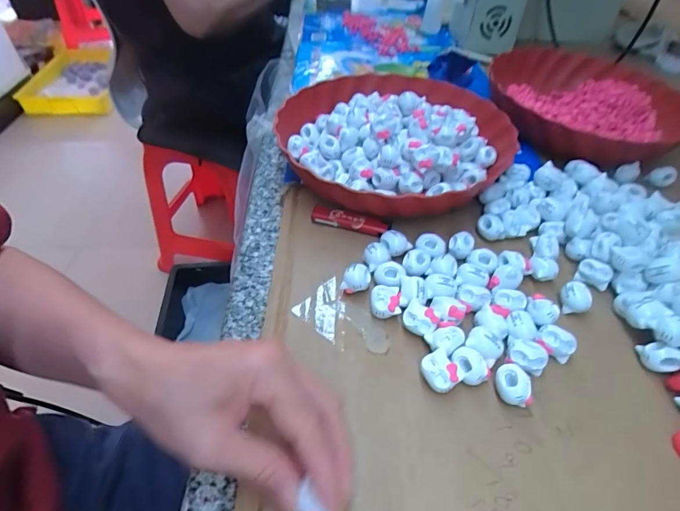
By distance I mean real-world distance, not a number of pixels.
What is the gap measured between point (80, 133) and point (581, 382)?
2073mm

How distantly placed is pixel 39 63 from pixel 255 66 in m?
1.870

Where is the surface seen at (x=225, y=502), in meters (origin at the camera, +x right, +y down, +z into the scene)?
(-0.066, 0.143, 0.238)

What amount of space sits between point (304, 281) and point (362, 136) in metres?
0.164

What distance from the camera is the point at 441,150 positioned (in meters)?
0.371

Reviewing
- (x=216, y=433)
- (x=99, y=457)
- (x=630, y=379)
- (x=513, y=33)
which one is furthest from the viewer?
(x=513, y=33)

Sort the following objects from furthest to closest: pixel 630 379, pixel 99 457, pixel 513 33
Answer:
pixel 513 33 → pixel 99 457 → pixel 630 379

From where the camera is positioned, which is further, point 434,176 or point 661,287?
point 434,176

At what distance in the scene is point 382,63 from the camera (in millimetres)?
664

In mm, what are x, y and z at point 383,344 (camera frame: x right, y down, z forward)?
(32, 66, 305)

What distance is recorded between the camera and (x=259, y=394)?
0.198 m

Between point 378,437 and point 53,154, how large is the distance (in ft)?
6.871

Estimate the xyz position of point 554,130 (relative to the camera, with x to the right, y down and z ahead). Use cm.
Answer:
(23.4, -13.5, 44.7)

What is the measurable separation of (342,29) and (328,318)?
0.611 meters

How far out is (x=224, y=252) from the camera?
114.9 centimetres

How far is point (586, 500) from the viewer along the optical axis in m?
0.236

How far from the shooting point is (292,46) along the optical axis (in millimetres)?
694

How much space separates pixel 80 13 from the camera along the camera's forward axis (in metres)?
2.046

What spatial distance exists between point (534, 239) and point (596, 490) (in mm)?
202

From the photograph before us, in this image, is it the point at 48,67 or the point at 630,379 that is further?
the point at 48,67

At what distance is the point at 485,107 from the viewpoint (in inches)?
17.91

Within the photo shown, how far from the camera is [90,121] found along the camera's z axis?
1.776 meters
